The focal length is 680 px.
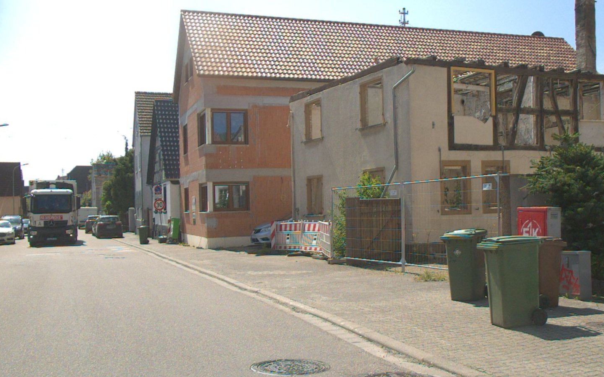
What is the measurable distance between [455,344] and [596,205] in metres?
4.74

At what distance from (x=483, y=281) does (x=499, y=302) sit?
213cm

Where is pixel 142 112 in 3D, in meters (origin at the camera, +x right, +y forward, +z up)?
(-11.46, 49.59, 5.20)

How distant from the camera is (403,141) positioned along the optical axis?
18774mm

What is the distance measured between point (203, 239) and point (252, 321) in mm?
20548

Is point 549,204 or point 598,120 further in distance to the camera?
point 598,120

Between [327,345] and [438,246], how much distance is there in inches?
441

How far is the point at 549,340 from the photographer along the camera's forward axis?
734cm

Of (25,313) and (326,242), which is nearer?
(25,313)

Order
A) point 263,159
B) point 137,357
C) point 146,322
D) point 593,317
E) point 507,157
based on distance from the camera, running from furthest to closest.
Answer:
point 263,159 > point 507,157 > point 146,322 > point 593,317 > point 137,357

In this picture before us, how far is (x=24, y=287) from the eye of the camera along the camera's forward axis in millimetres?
14875

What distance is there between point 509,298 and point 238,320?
376 cm

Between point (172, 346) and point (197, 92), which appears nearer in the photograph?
point (172, 346)

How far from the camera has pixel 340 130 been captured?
22.1 m

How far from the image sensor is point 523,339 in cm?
750

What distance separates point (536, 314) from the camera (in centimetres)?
828

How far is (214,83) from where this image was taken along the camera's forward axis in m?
29.2

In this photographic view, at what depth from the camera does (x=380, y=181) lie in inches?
769

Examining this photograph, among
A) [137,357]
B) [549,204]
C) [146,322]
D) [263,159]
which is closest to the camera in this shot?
[137,357]

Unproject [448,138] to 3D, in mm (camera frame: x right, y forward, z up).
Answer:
(4107, 18869, 1323)

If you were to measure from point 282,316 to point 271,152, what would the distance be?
65.9ft

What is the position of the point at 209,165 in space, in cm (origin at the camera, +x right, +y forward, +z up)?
(-391, 2897, 92)

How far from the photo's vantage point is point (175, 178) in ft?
121
